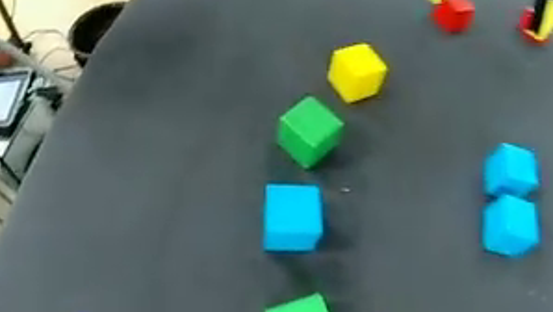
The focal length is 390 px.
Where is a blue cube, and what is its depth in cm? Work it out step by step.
Position in the image: (294, 225)
Opposite edges: (264, 218), (321, 218)
Apparent size = 321 - 264 = 57 px
Real size ≈ 3.2 cm
Depth = focal length · real size / apparent size = 390 · 3.2 / 57 = 21.9 cm
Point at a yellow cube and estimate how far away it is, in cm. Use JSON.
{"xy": [355, 67], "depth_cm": 27.0}
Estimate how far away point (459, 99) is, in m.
0.300
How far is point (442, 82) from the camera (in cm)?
30.8
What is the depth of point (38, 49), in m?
1.425
